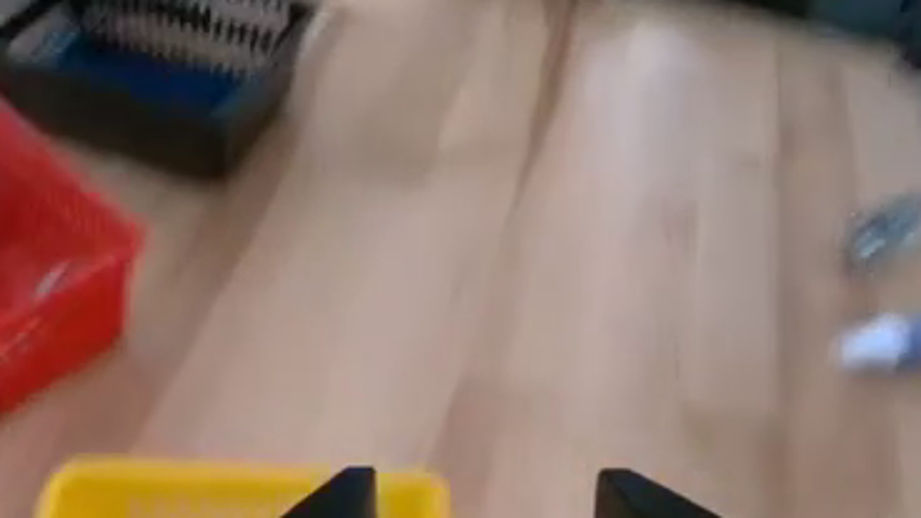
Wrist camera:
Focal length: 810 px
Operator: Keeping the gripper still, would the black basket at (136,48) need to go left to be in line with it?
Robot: no
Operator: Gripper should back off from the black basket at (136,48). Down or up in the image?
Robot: down
